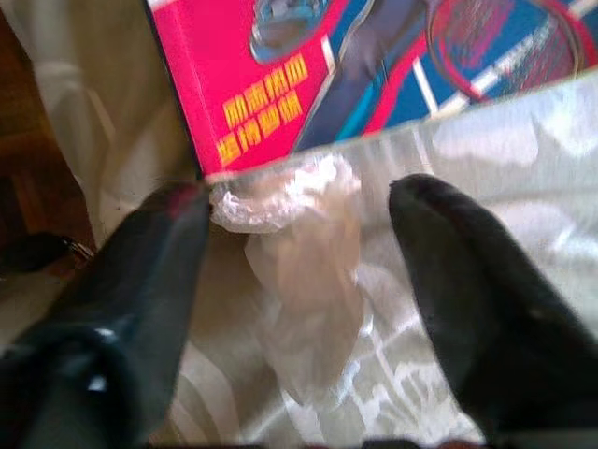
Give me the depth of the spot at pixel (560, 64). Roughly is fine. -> The spot at pixel (560, 64) sits about 0.11 m away.
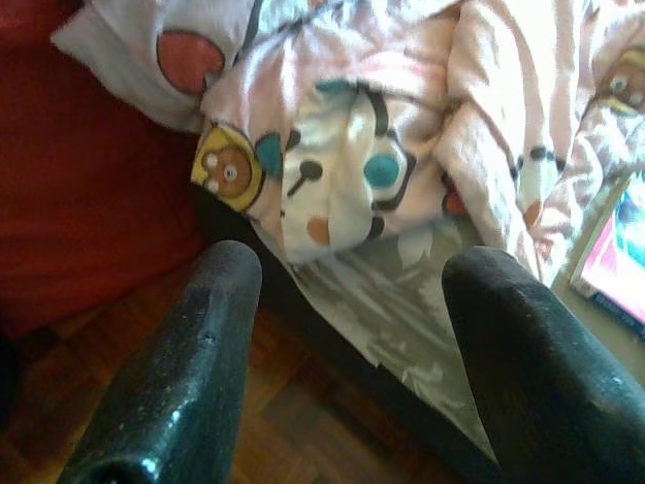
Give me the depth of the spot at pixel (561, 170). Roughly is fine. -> The spot at pixel (561, 170) sits about 0.34 m away.
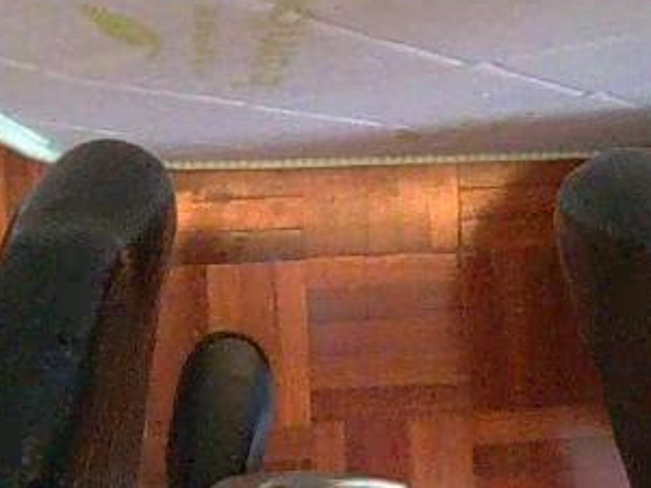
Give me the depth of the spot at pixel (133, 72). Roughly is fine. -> The spot at pixel (133, 72) sits about 0.30 m away.
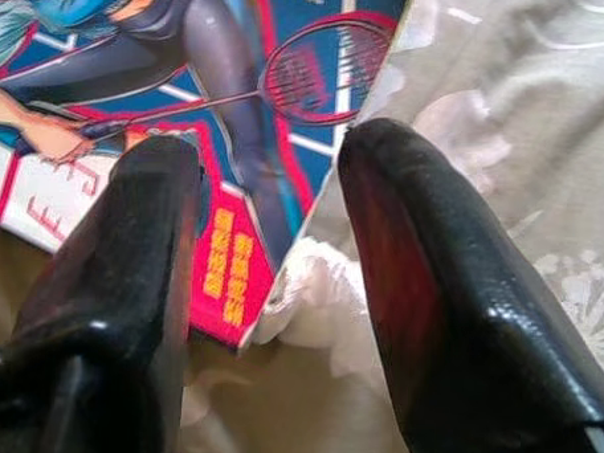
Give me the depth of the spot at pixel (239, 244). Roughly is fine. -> The spot at pixel (239, 244) sits about 0.17 m away.
